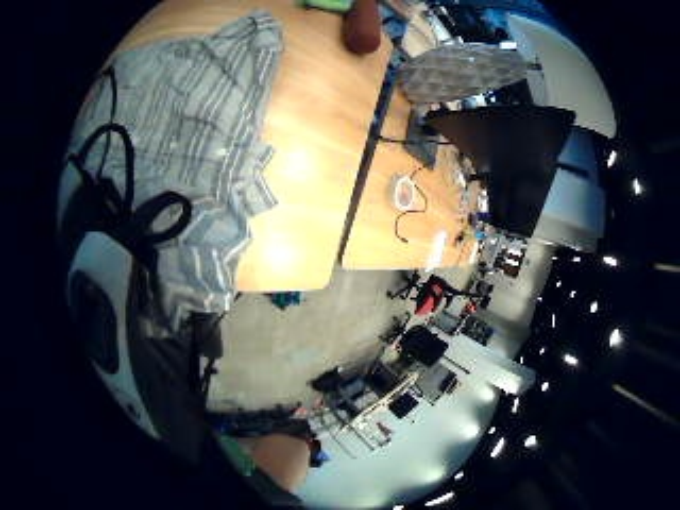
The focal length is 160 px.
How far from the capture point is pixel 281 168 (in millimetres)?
265

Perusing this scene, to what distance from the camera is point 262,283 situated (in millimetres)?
295

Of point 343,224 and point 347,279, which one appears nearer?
point 343,224

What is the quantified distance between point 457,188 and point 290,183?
88.8 centimetres

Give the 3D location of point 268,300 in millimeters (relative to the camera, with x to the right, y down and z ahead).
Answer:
(-647, 596, 1287)

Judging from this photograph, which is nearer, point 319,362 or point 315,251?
point 315,251

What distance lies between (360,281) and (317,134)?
1.729 m

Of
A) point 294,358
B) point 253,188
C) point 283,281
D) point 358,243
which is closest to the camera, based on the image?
point 253,188

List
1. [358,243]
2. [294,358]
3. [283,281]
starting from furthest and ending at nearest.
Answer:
[294,358] > [358,243] > [283,281]

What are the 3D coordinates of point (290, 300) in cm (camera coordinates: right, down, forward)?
(-41.8, 53.8, 119.7)

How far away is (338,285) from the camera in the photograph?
1665mm

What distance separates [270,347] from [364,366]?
69.46 inches

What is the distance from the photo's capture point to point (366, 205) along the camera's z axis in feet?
1.441

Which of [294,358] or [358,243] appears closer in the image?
[358,243]

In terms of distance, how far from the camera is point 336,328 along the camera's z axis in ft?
5.789

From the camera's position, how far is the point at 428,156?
51.8 cm

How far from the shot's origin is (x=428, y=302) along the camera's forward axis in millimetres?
1513

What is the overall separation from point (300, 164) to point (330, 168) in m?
0.062

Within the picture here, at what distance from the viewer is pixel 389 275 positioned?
6.921ft

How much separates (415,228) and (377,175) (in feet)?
0.929

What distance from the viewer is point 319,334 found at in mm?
1648

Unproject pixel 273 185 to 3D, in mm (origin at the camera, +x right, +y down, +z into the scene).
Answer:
(-121, -80, 264)

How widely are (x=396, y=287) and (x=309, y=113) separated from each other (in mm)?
2390
